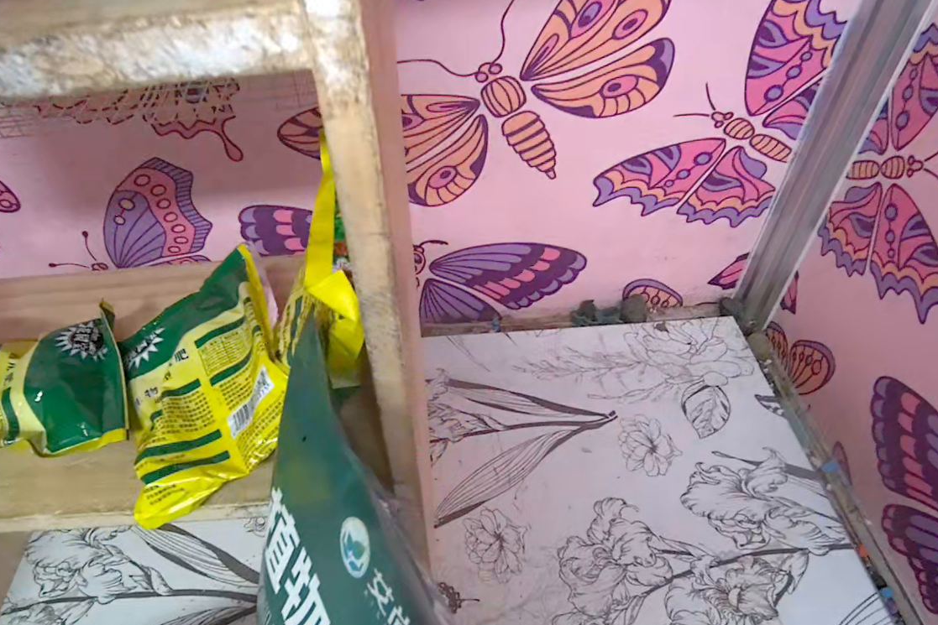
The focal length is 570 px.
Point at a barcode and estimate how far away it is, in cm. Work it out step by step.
Position in the image: (242, 415)
Opposite edges: (231, 433), (269, 374)
Size in pixels = √((269 − 231)² + (433 − 374)²) = 70 px
True size ≈ 3.7 cm
Depth = focal length × true size / size in pixels = 570 × 3.7 / 70 = 30.1 cm
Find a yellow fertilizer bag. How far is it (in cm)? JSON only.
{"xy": [202, 366], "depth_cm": 31.9}
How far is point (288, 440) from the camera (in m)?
0.248
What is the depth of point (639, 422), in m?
0.563
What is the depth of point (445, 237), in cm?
61.9
